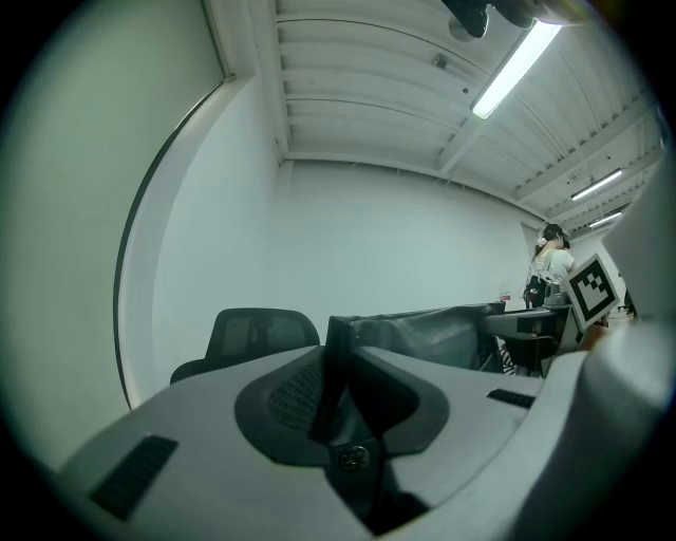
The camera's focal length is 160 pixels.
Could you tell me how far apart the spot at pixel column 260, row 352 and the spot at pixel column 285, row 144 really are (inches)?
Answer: Around 74.4in.
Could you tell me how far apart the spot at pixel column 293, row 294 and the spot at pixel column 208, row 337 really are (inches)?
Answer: Around 34.3in.
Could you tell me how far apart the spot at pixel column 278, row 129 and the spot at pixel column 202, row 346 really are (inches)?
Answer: Around 72.6in.
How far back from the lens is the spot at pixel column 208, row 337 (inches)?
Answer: Around 23.5in.
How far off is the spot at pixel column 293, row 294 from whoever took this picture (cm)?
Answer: Around 144.2cm.
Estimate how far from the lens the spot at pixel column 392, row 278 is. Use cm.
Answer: Around 155.7cm.
